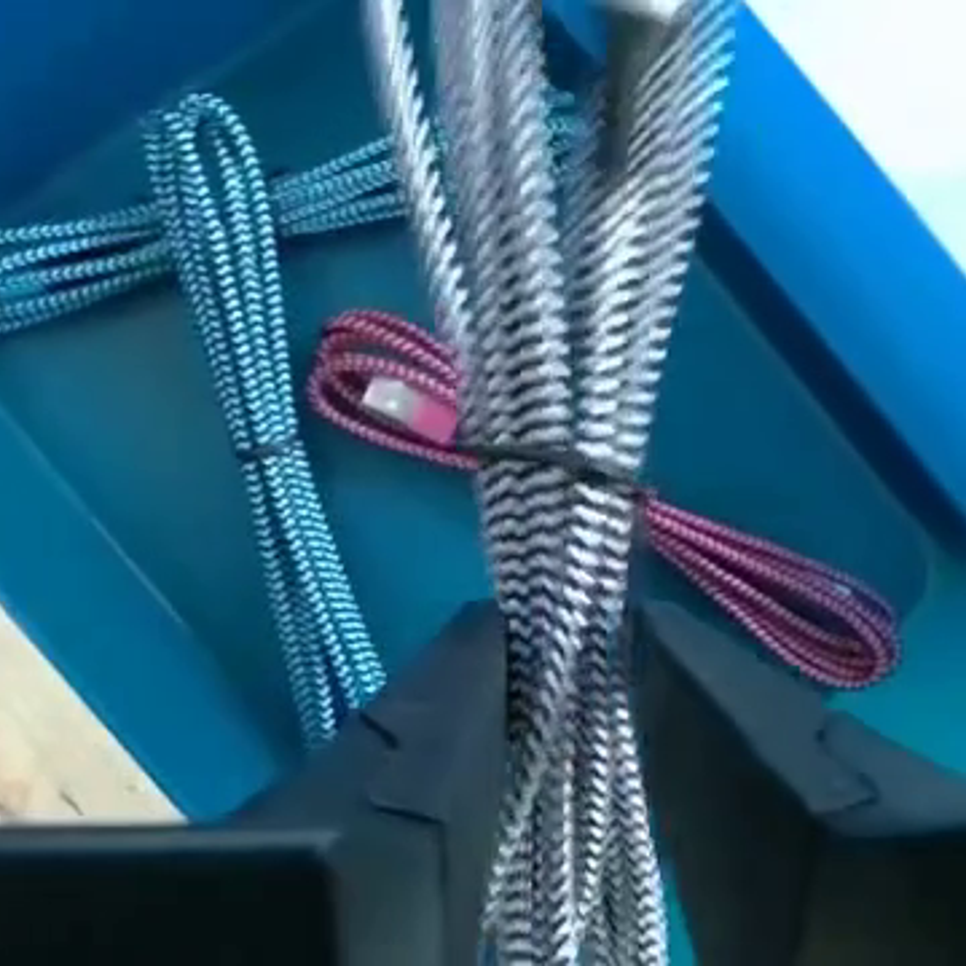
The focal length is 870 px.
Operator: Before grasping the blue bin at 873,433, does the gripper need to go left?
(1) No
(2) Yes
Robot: 1
